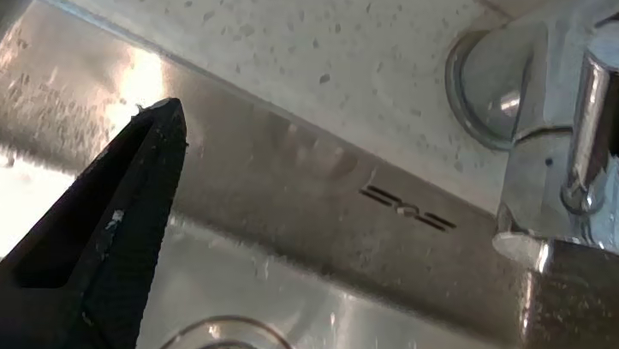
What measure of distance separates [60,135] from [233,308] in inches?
5.99

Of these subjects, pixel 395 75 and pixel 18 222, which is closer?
pixel 395 75

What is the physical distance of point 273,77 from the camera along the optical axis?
0.718 feet

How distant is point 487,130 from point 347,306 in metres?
0.199

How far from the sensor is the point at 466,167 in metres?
0.244

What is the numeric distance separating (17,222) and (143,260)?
293 mm

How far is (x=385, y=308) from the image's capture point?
0.415m

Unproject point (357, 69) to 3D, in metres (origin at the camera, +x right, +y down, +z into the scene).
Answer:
(0.020, -0.044, 0.234)

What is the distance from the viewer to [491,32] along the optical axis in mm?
249

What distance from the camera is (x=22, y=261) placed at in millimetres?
87

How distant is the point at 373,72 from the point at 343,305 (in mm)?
216

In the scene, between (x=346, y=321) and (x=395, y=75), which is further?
(x=346, y=321)

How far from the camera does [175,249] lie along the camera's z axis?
0.381 meters

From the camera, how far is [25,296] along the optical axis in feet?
0.269

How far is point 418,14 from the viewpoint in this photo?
0.831ft

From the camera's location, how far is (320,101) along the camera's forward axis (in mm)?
224

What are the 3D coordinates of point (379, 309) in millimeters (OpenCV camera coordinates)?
(51, 98, 413)

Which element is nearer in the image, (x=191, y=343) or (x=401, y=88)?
(x=401, y=88)

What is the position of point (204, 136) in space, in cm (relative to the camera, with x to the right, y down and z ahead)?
(-4.9, -1.8, 26.6)

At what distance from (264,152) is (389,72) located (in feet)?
0.223

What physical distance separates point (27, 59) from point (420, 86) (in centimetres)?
17.5
